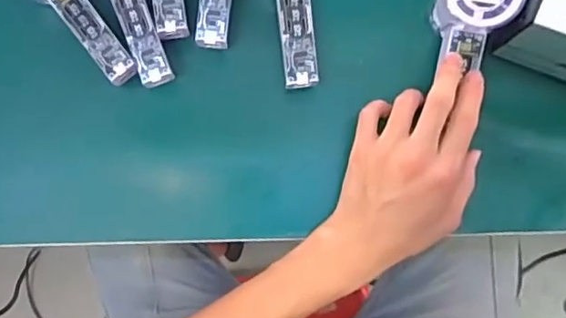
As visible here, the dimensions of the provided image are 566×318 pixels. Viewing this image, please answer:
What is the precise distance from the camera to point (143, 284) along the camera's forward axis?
63.1 centimetres

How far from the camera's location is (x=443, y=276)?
659mm

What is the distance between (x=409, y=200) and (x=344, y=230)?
52 millimetres

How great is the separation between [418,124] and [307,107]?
0.102 metres

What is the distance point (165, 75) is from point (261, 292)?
0.627ft

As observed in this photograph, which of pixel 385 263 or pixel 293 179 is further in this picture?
pixel 293 179

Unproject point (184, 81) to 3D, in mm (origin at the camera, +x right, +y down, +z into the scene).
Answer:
(-89, -68, 502)

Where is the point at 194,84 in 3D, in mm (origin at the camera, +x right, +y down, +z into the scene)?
(-80, -66, 504)

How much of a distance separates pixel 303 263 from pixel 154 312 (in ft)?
0.851

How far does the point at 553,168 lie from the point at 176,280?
0.397 m

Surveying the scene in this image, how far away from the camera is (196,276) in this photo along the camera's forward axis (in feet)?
2.176

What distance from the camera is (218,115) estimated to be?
509mm

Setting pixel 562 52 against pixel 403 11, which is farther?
pixel 403 11

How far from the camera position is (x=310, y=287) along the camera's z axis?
17.18 inches

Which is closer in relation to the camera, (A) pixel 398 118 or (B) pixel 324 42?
(A) pixel 398 118

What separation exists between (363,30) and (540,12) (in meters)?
0.140

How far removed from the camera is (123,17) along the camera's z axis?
456mm

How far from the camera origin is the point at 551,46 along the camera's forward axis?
47.3 cm

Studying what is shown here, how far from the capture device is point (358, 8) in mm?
516

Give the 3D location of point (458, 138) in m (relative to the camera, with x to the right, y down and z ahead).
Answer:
(0.124, -0.014, 0.432)

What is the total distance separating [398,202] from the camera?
0.431 m
